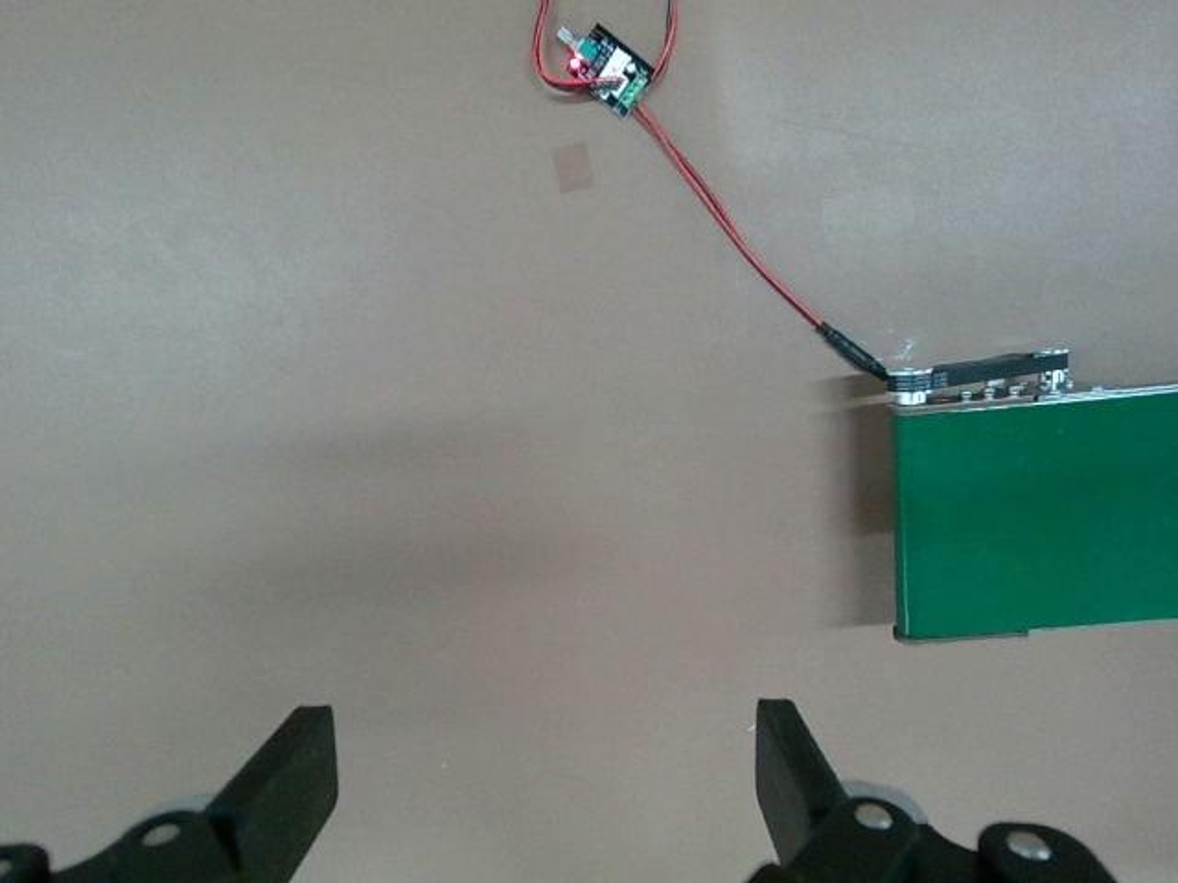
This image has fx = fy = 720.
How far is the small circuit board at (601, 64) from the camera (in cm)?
43.8
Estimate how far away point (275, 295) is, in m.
0.51
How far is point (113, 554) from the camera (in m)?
0.55
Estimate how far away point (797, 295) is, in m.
0.49
